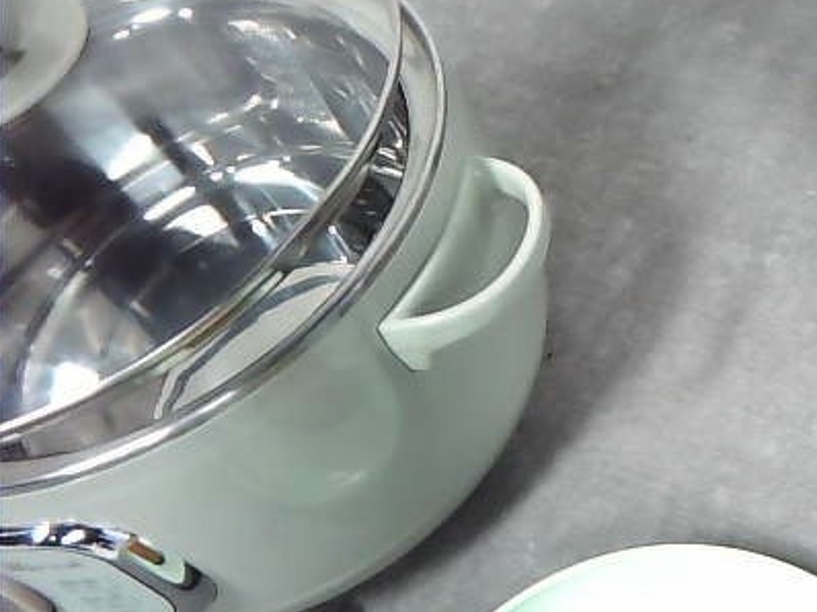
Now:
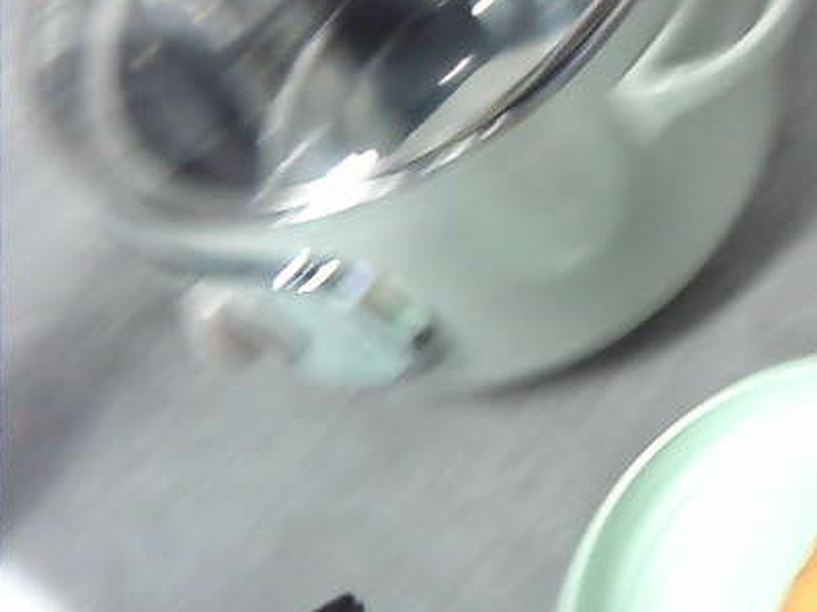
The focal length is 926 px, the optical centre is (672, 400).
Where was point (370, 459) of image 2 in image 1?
out of view
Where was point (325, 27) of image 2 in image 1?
[86, 266]
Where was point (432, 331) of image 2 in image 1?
[201, 574]
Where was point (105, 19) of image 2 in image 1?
out of view
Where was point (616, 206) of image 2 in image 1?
[388, 434]
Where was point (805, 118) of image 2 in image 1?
[575, 323]
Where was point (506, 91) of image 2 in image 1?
[264, 344]
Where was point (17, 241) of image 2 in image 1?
out of view
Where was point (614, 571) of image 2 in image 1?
out of view
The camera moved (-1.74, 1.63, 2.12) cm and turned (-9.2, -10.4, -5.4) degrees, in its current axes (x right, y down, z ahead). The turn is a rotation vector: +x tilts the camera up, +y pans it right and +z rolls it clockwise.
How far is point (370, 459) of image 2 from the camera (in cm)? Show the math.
Same point in image 1: out of view, so can't triangulate
Depth ≈ 38.3 cm
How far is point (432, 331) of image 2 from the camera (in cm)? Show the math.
Same point in image 1: (201, 574)
Lens distortion: small
With the camera's turn undone = (201, 574) rotated by (9.2, 10.4, 5.4) degrees = (395, 383)
Disparity in y = 383 - 331 = 52 px
Pixels from centre = 383 - 400 = -17 px
Depth = (focal length × move down - pixels from centre × move ahead) / disparity = (926 × 1.63 - (-17) × 2.12) / 52 = (1509.38 - (-36.04)) / 52 = 1545.42 / 52 = 29.7 cm
